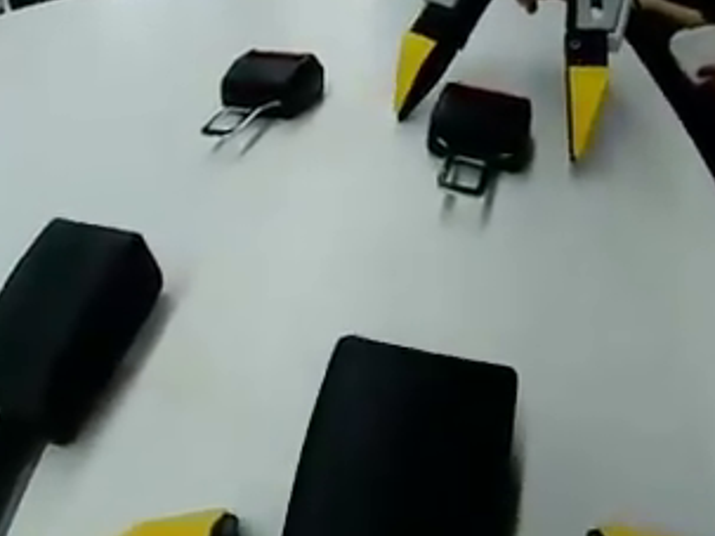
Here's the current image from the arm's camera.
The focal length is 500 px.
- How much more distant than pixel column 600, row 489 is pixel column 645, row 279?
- 6.0 cm.
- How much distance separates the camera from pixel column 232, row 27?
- 38.1 cm.
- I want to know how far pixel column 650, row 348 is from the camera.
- 15.4 cm.
